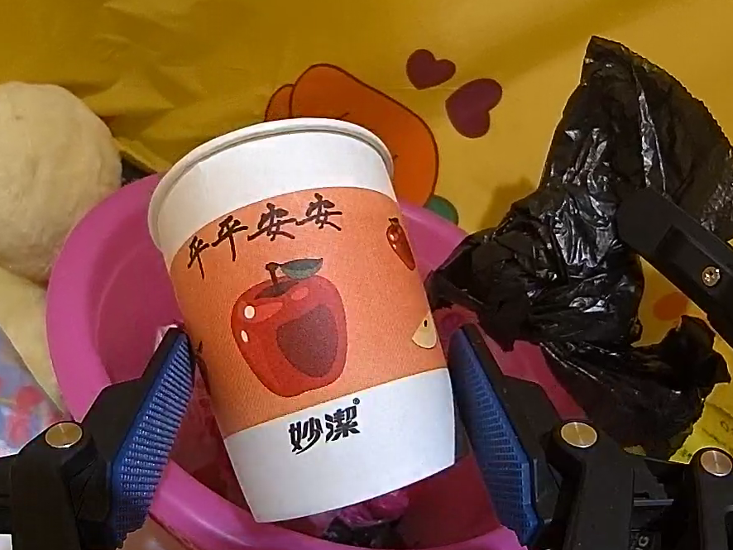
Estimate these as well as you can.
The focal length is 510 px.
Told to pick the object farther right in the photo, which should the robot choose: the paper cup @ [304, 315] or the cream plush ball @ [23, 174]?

the paper cup

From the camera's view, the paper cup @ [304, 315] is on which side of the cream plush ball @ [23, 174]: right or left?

right

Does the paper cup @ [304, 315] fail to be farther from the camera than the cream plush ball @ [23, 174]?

yes

